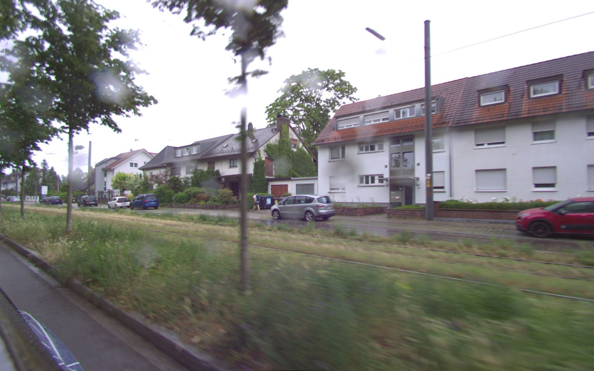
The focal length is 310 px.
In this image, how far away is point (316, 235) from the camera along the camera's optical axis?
12.1 metres

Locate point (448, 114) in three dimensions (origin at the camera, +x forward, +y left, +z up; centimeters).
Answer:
(2286, -1154, 504)

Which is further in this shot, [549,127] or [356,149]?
[356,149]

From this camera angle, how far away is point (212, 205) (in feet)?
108

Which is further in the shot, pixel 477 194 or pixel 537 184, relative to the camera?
pixel 477 194

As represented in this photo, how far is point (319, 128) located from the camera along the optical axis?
184 ft

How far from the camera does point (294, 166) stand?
132 ft

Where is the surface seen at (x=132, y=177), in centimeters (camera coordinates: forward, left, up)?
(5417, 2800, 125)

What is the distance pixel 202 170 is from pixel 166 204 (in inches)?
264

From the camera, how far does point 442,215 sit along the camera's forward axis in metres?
17.7

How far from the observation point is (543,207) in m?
12.7

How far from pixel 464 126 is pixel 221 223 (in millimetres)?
17561

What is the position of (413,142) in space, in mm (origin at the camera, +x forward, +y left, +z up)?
(28776, -11253, 3853)

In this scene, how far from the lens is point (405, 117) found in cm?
2789

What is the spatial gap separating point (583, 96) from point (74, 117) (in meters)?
24.9

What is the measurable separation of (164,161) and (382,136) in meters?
44.8

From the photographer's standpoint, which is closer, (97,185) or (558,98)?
(558,98)

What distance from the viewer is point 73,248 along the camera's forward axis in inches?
273

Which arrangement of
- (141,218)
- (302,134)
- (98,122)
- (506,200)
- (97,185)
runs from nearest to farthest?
1. (98,122)
2. (506,200)
3. (141,218)
4. (302,134)
5. (97,185)

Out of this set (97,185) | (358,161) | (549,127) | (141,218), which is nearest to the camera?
(549,127)

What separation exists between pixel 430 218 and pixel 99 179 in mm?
66862

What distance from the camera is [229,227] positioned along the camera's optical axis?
619 inches

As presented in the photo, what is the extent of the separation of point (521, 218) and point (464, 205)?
4.86 m
